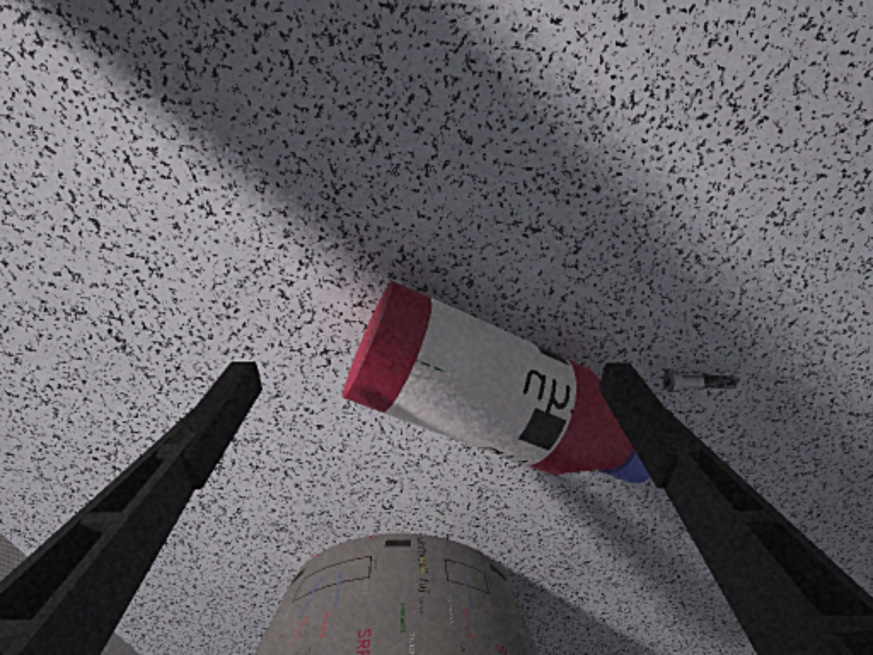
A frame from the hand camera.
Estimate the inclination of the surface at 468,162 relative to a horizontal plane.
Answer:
About 0°
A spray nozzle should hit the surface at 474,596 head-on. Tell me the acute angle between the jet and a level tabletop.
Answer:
About 12°
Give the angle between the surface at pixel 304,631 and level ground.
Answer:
About 79°
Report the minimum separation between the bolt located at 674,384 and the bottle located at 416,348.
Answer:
About 1.5 centimeters
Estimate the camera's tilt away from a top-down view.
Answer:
About 28°
